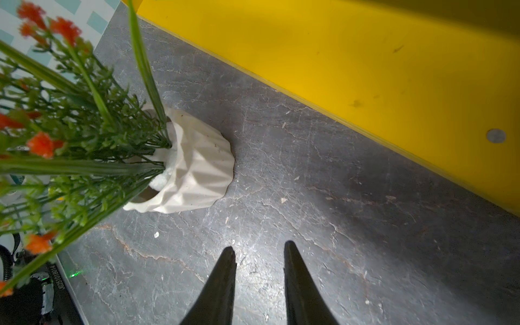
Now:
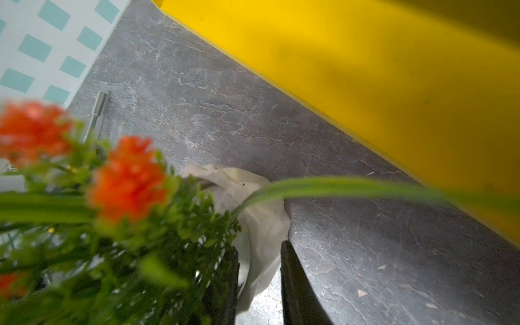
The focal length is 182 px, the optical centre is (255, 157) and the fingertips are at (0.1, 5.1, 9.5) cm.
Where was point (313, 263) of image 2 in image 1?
[250, 185]
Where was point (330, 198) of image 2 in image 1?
[261, 136]
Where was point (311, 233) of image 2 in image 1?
[249, 164]
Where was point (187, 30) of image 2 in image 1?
[158, 28]
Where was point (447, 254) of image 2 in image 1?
[338, 159]
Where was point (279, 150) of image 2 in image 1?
[225, 108]
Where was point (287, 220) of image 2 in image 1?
[230, 156]
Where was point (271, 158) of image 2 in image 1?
[220, 114]
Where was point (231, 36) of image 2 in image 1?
[189, 27]
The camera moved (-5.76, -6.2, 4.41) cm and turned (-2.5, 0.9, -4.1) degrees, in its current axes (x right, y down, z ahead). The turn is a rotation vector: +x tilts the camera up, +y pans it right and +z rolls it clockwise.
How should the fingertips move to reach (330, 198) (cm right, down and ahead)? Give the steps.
In image 1: (261, 136)
Lens distortion: small
With the camera's turn undone = (261, 136) rotated by (2.5, -0.9, 4.1) degrees = (260, 128)
Disparity in x = 260 - 330 = -70 px
Pixels from centre = 260 - 255 = 5 px
Depth = (focal length · move right - pixels from centre · move ahead) / disparity = (182 · (-5.76) - 5 · 4.41) / (-70) = (-1048.32 - 22.05) / (-70) = -1070.37 / (-70) = 15.3 cm
Right of the camera ≈ 6.2 cm
Down from the camera ≈ 3.2 cm
From the fingertips = (right, down, depth) - fingertips = (6.2, 3.2, 15.3) - (0.1, 5.1, 9.5) = (6.1, -1.9, 5.8) cm
Would closing now pinch that exact spot? no
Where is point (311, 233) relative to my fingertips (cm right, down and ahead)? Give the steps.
In image 1: (249, 164)
Lens distortion: small
With the camera's turn undone = (249, 164) rotated by (2.5, -0.9, 4.1) degrees = (246, 156)
Disparity in y = 156 - 233 = -77 px
Pixels from centre = 156 - 157 = -1 px
Depth = (focal length · move down - pixels from centre · move ahead) / disparity = (182 · (-6.2) - (-1) · 4.41) / (-77) = (-1128.4 - (-4.41)) / (-77) = -1123.99 / (-77) = 14.6 cm
Right of the camera ≈ 4.5 cm
Down from the camera ≈ 5.7 cm
From the fingertips = (right, down, depth) - fingertips = (4.5, 5.7, 14.6) - (0.1, 5.1, 9.5) = (4.4, 0.6, 5.1) cm
Would closing now pinch that exact spot? no
